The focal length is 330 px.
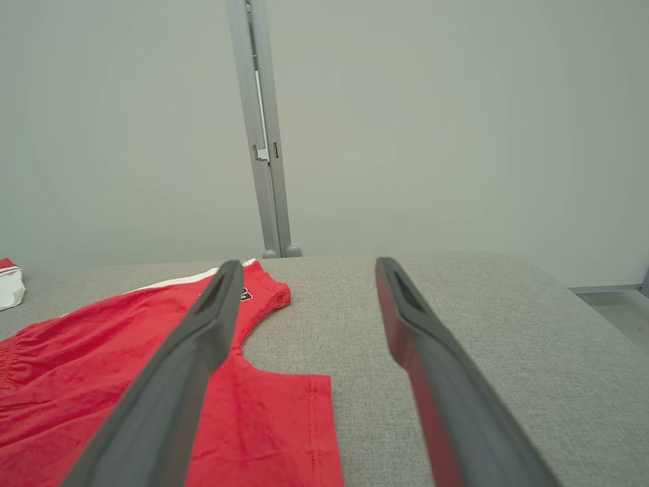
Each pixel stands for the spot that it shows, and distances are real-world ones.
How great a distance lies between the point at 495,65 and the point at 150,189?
0.79 m

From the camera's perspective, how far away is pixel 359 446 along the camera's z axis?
0.23 metres

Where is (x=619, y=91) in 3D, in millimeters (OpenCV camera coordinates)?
(603, -311, 691)

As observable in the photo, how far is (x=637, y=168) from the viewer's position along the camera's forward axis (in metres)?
0.76

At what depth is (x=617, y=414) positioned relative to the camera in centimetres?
25.3

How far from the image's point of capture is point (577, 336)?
336 millimetres

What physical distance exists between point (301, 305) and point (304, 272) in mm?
85

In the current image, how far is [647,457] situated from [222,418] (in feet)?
0.97

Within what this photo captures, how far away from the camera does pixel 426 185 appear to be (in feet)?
2.52

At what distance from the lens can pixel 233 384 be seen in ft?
0.87

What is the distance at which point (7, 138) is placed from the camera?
0.70m

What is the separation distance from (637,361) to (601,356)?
0.104 ft

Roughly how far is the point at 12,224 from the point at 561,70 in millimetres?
1332

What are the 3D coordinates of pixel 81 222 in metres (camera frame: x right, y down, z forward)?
(-0.617, -0.052, 0.785)

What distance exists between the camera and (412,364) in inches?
3.06

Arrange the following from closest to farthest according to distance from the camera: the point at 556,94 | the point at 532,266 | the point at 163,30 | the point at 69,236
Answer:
the point at 532,266
the point at 163,30
the point at 556,94
the point at 69,236

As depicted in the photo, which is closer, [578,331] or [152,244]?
[578,331]

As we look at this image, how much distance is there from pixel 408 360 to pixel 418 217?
75.3 centimetres

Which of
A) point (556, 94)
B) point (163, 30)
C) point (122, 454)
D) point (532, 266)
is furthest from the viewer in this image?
point (556, 94)

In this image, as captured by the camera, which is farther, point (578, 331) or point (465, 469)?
point (578, 331)

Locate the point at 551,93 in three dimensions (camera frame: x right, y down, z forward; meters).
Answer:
(0.461, -0.306, 0.690)

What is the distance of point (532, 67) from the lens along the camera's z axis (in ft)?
2.20

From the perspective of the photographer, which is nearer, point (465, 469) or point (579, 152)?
point (465, 469)
